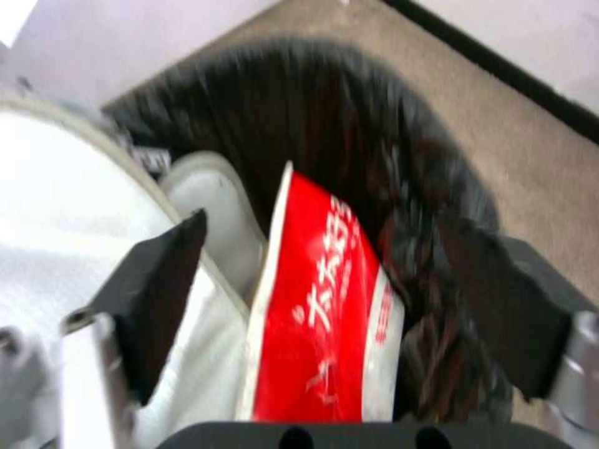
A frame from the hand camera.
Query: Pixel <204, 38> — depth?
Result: 876 millimetres
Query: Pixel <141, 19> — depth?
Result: 730 millimetres
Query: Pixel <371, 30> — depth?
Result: 1025 millimetres
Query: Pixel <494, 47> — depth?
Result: 935 millimetres
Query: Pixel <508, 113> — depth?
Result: 886 millimetres
